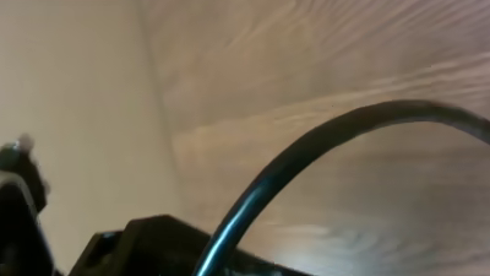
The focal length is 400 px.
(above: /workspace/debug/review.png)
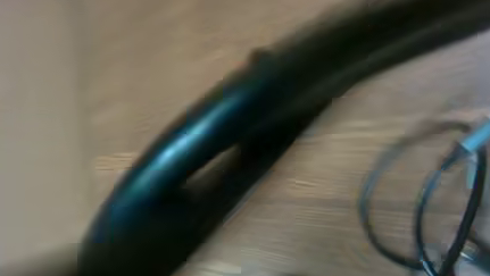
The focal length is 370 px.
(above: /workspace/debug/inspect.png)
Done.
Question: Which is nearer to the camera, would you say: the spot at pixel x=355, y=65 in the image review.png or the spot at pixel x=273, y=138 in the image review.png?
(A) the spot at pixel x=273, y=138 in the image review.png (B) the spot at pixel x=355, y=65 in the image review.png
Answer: (B)

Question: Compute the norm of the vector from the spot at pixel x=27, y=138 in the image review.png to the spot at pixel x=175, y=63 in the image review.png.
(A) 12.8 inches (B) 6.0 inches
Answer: (A)

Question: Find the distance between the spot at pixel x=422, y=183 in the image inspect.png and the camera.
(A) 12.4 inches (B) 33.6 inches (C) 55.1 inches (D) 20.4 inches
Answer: (A)

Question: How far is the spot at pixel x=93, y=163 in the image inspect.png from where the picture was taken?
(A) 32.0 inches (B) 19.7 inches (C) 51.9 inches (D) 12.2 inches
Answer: (A)

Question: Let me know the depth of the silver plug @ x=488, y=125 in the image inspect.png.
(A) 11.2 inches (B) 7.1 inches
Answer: (A)

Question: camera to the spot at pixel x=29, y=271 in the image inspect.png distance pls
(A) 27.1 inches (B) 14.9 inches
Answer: (A)

